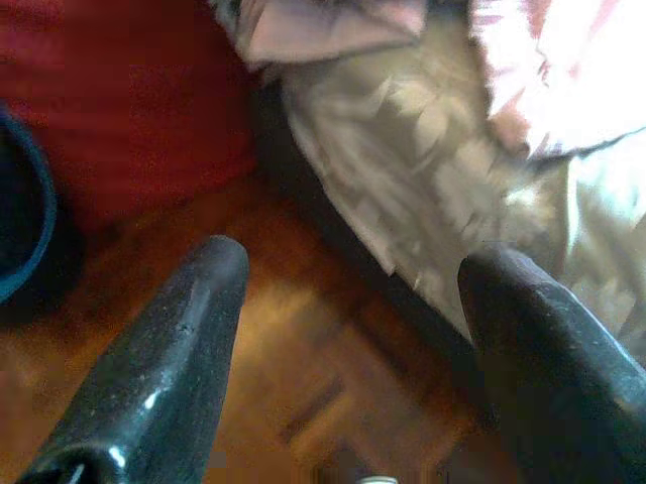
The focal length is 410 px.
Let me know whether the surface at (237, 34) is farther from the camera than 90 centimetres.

no

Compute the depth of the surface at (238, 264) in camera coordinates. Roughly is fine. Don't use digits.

nine centimetres

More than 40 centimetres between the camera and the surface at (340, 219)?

yes

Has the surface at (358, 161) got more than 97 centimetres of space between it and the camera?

no

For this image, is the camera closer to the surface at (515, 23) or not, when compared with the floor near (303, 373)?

yes

